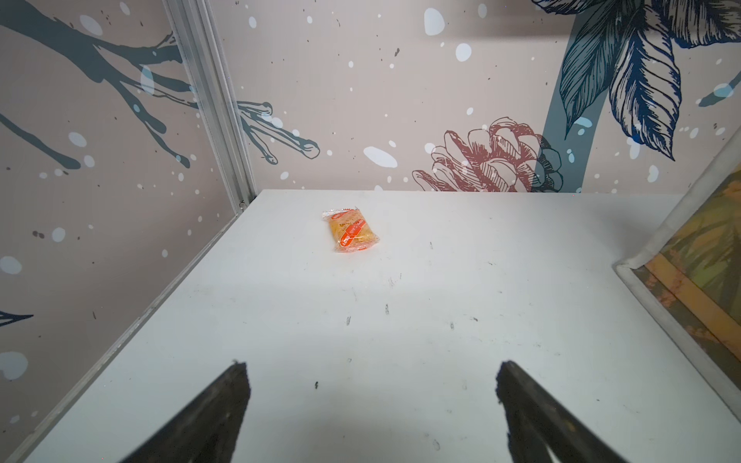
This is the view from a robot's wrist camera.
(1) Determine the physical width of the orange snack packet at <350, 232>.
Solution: 4.8 centimetres
